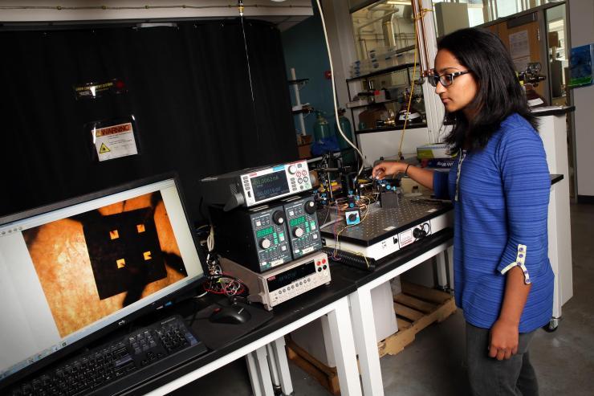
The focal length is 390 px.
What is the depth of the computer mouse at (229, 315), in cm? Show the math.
Edges: (209, 316), (250, 315)
True size ~ 11.5 cm
Size in the image = sqrt((250 - 209)**2 + (316 - 315)**2) = 41 px
Distance = focal length * true size / size in the image = 390 * 11.5 / 41 = 109.4 cm
